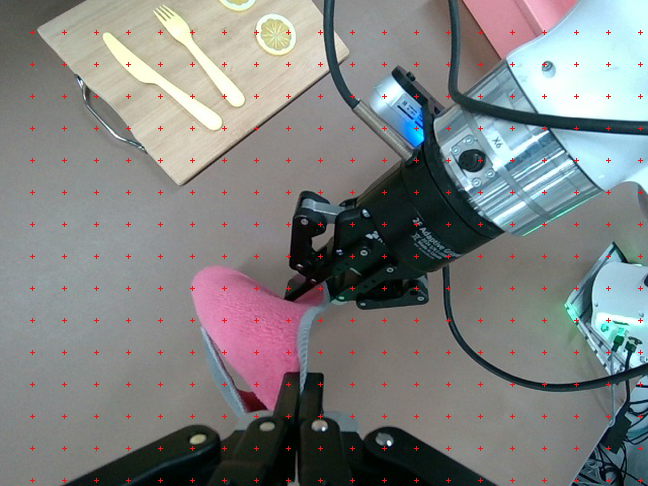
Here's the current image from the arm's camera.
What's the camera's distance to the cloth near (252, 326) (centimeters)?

~18.9 centimetres

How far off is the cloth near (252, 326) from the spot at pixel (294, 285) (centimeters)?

~16.2 centimetres

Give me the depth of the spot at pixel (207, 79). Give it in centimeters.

~54.2 centimetres

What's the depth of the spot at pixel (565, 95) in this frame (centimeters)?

~19.7 centimetres

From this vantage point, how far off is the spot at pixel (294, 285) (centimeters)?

~35.1 centimetres

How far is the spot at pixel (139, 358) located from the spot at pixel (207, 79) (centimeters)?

~38.7 centimetres

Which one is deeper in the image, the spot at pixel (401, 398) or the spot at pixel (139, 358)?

the spot at pixel (401, 398)

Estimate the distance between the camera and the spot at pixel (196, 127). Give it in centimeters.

~53.5 centimetres

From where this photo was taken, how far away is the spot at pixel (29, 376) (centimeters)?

~46.5 centimetres

